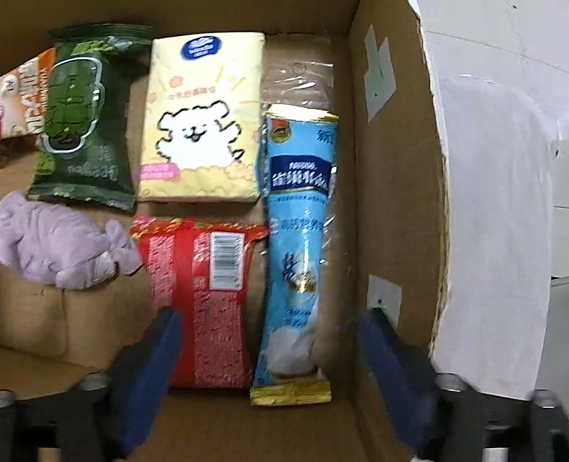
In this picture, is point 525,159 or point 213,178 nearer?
point 213,178

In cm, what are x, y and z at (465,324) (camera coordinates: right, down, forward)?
(12.5, 6.5, 21.0)

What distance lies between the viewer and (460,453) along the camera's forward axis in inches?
2.02

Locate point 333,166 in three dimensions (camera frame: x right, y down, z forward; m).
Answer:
(0.031, -0.040, 0.214)

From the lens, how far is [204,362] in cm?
18.5

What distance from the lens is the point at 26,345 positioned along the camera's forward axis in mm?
212

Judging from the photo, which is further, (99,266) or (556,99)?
(556,99)

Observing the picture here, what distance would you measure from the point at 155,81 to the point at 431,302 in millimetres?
173

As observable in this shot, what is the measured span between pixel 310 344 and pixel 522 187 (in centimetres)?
18.9

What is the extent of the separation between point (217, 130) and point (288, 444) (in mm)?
164

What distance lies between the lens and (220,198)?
0.176m

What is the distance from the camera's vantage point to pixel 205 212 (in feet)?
0.686

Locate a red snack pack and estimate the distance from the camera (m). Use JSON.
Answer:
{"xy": [206, 298], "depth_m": 0.187}

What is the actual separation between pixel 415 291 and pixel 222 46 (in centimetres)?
15.7

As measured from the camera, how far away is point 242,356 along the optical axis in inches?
7.36

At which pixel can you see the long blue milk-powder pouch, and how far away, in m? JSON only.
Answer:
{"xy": [299, 259], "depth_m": 0.182}

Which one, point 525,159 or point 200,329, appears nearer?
point 200,329

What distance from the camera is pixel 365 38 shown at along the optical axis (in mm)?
177

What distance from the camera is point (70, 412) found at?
0.197 feet
